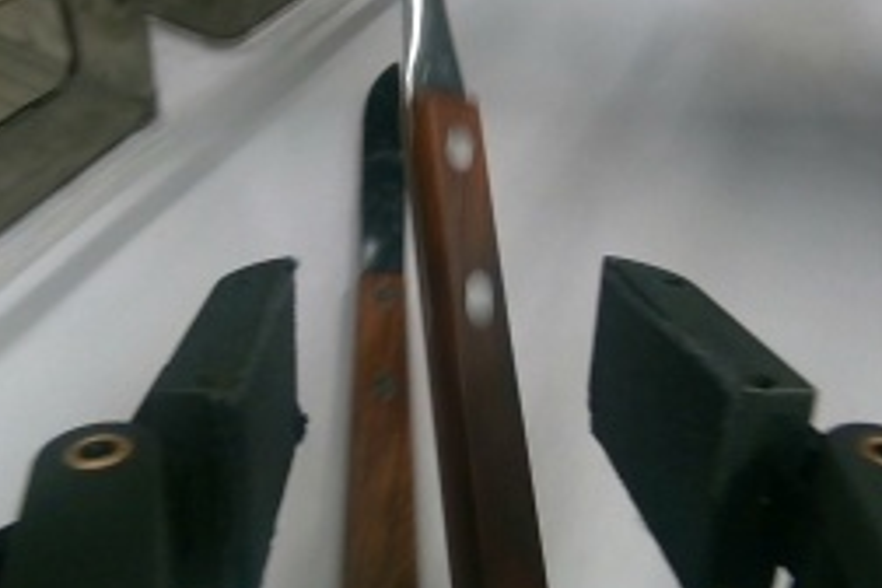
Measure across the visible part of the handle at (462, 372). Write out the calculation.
Actual size: about 1.1 cm
Edge pixels: (431, 377), (511, 366)
Apparent size = sqrt((511 - 431)^2 + (377 - 366)^2) = 81 px
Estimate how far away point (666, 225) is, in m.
0.239
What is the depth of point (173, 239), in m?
0.214
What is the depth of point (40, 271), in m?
0.201
